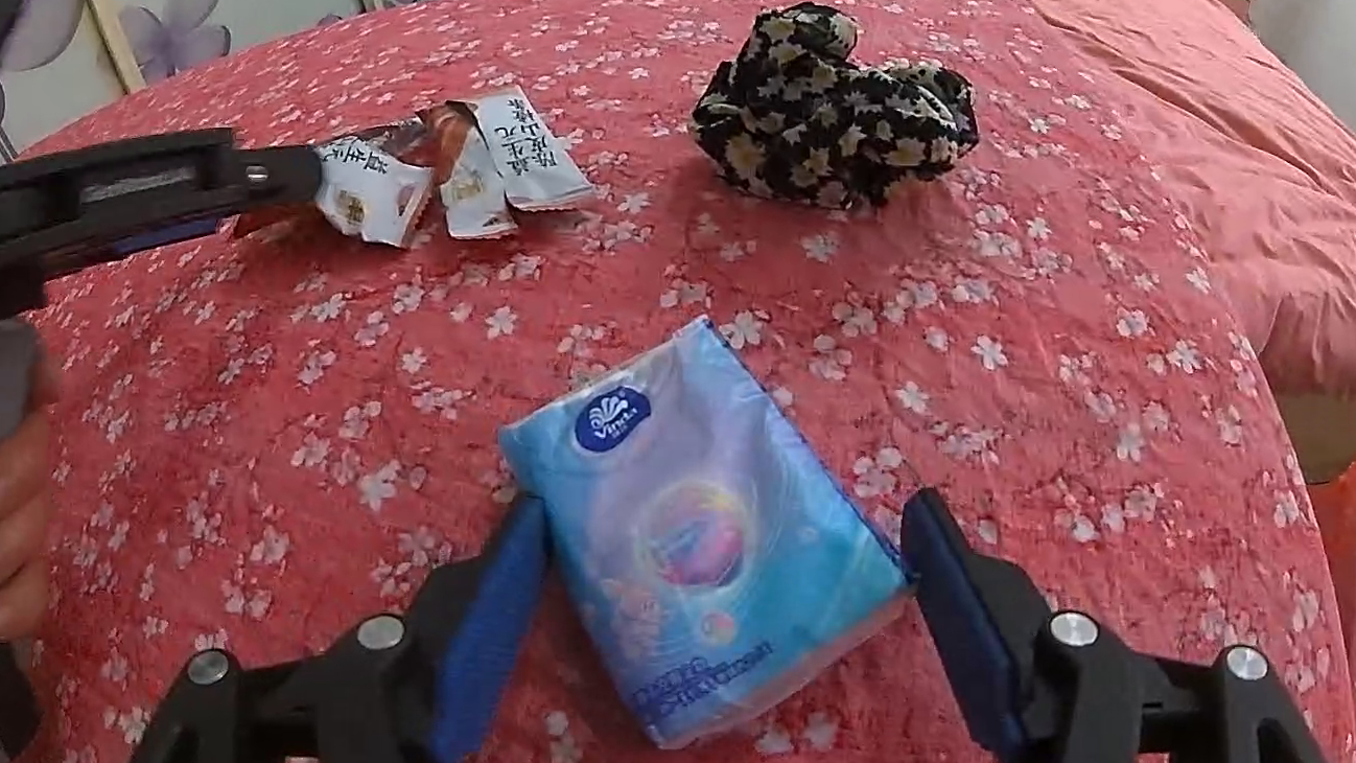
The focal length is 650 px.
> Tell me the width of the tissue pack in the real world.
The real-world width of the tissue pack is close to 0.051 meters.
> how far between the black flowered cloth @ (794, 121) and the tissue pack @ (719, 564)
In the real scene, the black flowered cloth @ (794, 121) and the tissue pack @ (719, 564) are separated by 0.116 meters, point to point.
